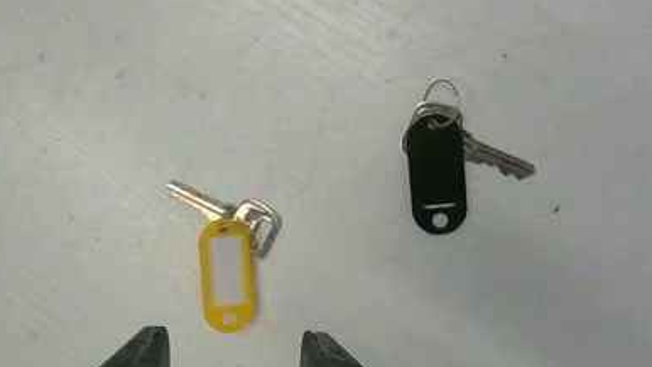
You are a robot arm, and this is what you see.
Input: Tell me if the long yellow tag at (x=228, y=300) would slide into a 5 cm opening without touching the sides.
Output: Yes
Input: check: width of the black-tagged key at (x=436, y=131) < 4 cm?
Output: Yes
Input: What would the black-tagged key at (x=436, y=131) measure tip to tip? (in centimetres)
Output: 5.3 cm
